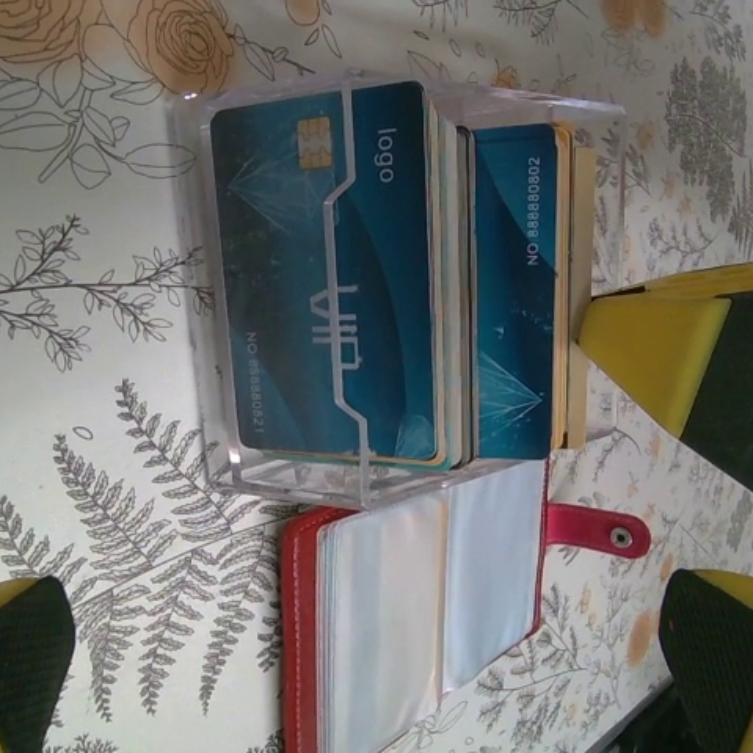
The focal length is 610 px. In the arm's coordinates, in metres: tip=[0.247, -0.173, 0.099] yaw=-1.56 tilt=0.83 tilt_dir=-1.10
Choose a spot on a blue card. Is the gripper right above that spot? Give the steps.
Blue card: at (280, 157)
Going straight down, the gripper lands at: (126, 487)
Gap right in the picture ~ 0.028 m
Gap up in the picture ~ 0.080 m
Picture right, in the arm's axes = (cos(yaw), sin(yaw)) = (cos(-1.56), sin(-1.56)) = (0.011, -1.000)
Picture up, in the arm's axes = (-sin(yaw), cos(yaw)) = (1.000, 0.011)
Move = gap right * picture right + gap up * picture up = 0.028 * (0.011, -1.000) + 0.080 * (1.000, 0.011) = (0.080, -0.027) m
New position = tip + move = (0.247, -0.173) + (0.080, -0.027) = (0.327, -0.200) m
Length of the move = sqrt(0.080**2 + (-0.027)**2) = 0.084 m
Lined up (within 0.02 m)? 0.084 >= 0.02, so no
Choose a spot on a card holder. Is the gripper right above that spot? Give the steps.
Card holder: at (405, 595)
Going straight down, the gripper lands at: (126, 487)
Gap right in the picture ~ 0.096 m
Gap up in the picture ~ -0.060 m
Picture right, in the arm's axes = (cos(yaw), sin(yaw)) = (cos(-1.56), sin(-1.56)) = (0.011, -1.000)
Picture up, in the arm's axes = (-sin(yaw), cos(yaw)) = (1.000, 0.011)
Move = gap right * picture right + gap up * picture up = 0.096 * (0.011, -1.000) + (-0.060) * (1.000, 0.011) = (-0.059, -0.097) m
New position = tip + move = (0.247, -0.173) + (-0.059, -0.097) = (0.188, -0.270) m
Length of the move = sqrt((-0.059)**2 + (-0.097)**2) = 0.114 m
Lined up (within 0.02 m)? 0.114 >= 0.02, so no
